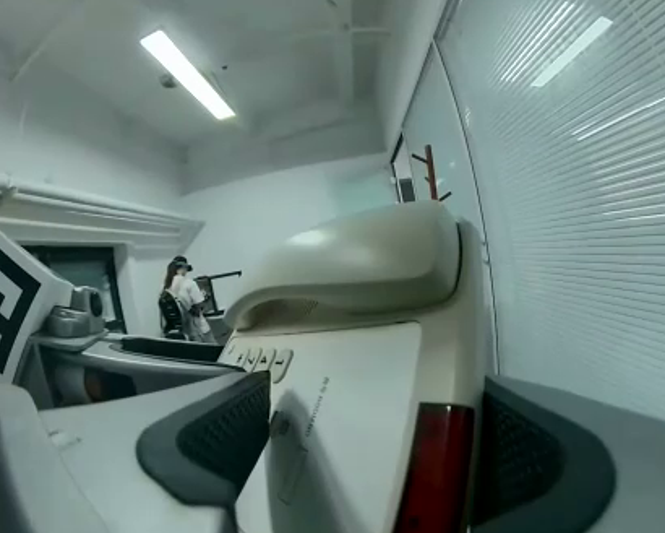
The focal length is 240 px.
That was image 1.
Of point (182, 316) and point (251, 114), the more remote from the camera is point (251, 114).
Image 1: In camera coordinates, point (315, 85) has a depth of two hundred seventy-two centimetres.
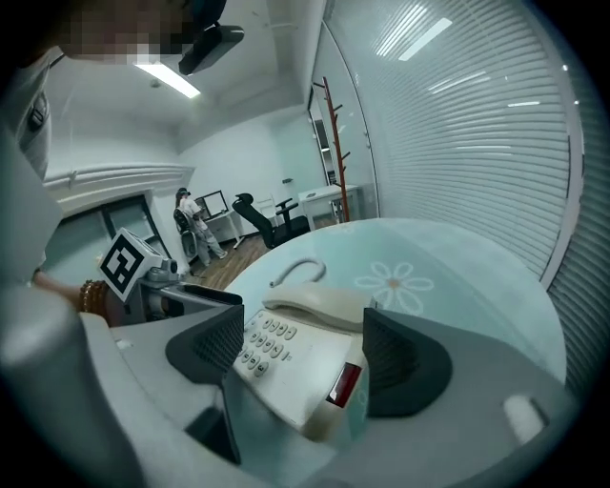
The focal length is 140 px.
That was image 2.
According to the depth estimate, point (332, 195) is one hundred thirty-six centimetres from the camera.
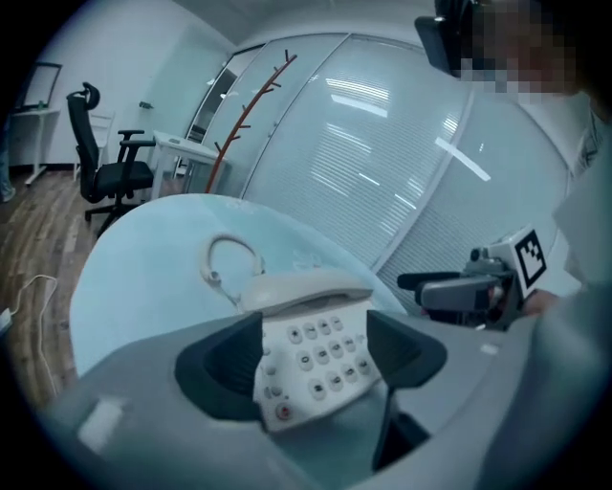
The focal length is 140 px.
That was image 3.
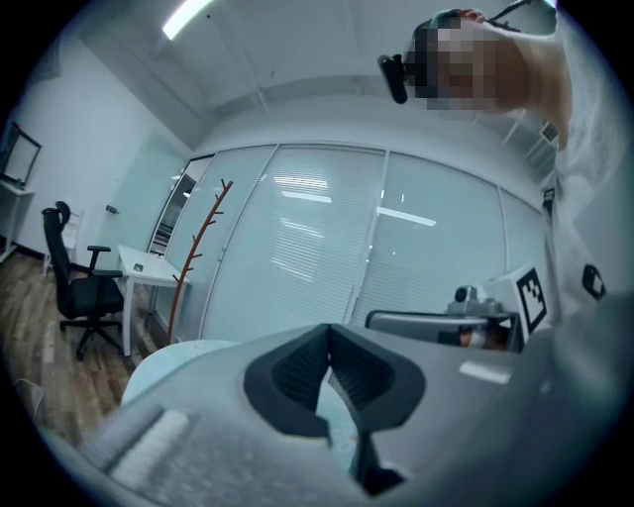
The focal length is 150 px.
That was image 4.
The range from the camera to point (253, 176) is one hundred thirty-four centimetres.
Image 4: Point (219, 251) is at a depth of one hundred eighteen centimetres.
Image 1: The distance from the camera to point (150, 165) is two hundred eighty-five centimetres.
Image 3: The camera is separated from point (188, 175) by one hundred thirty-seven centimetres.
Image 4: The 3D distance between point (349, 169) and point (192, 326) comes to one hundred ninety-eight centimetres.
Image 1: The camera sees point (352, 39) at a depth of one hundred ninety-nine centimetres.
